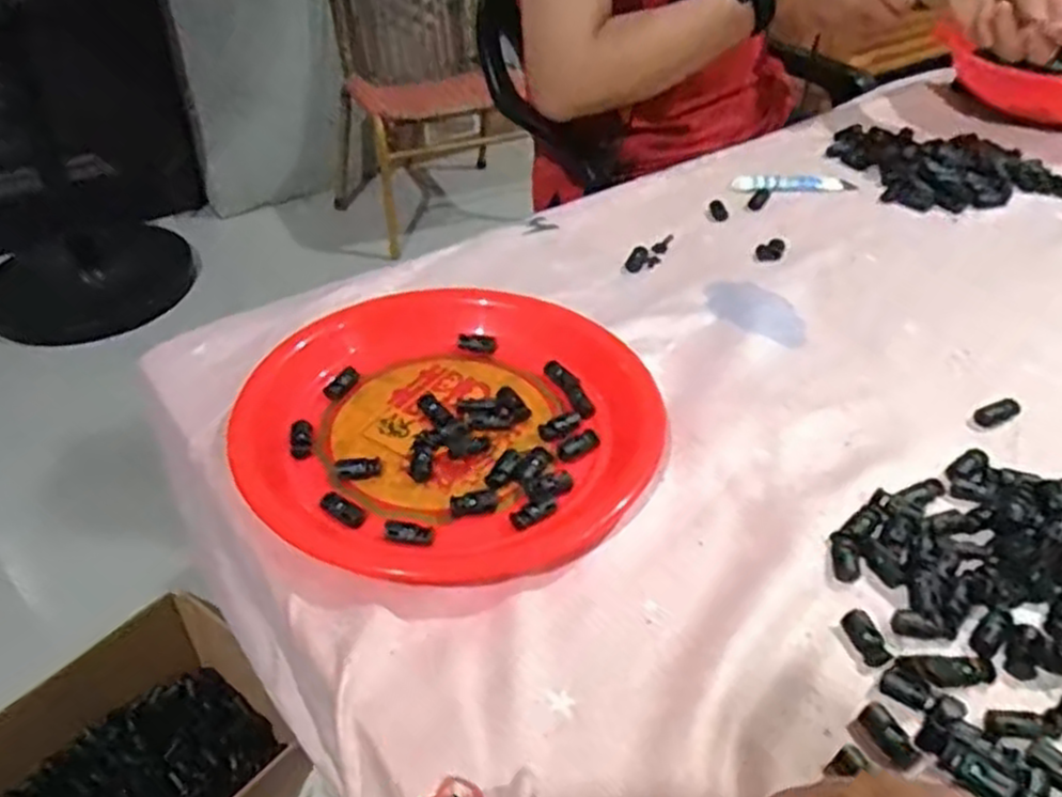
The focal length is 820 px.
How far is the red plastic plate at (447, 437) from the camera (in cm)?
53.2
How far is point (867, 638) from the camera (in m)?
0.396
